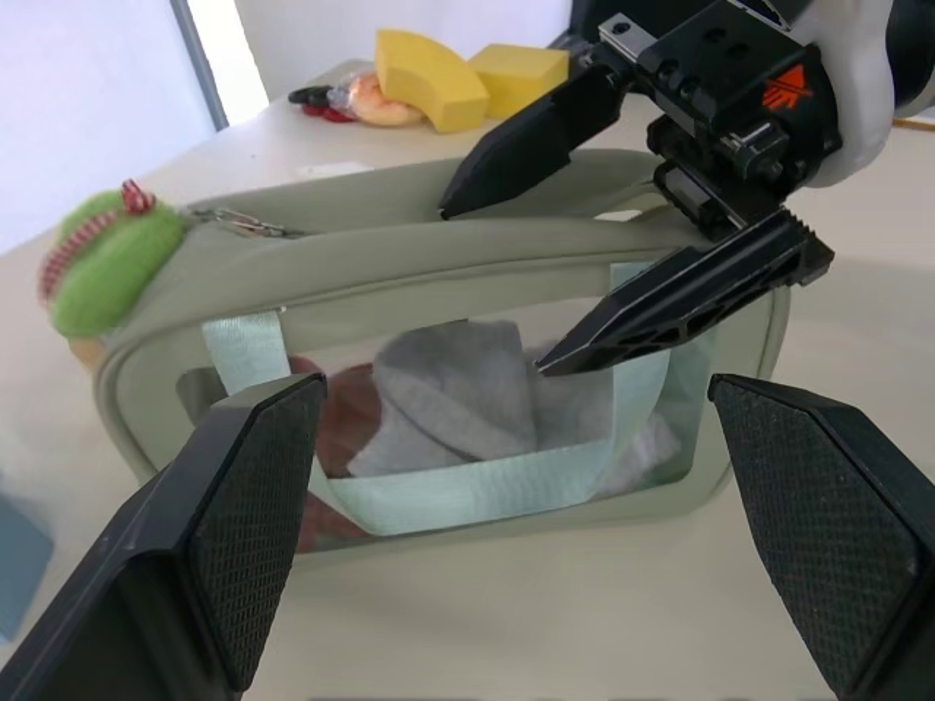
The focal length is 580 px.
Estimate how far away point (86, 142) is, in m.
0.72
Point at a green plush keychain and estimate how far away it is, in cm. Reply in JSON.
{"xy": [102, 269], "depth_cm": 19.3}
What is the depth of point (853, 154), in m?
0.16
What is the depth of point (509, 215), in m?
0.22
